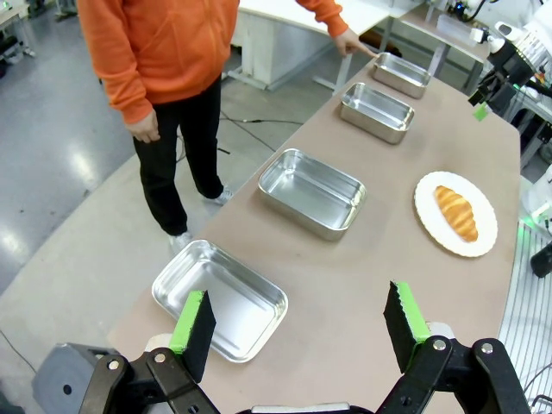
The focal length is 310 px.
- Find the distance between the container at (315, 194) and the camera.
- about 61.3 cm
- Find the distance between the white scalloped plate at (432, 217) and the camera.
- about 59.7 cm
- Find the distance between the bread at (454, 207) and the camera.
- about 58.9 cm
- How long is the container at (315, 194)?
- about 18.6 cm
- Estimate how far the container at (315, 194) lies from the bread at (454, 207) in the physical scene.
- about 30.4 cm
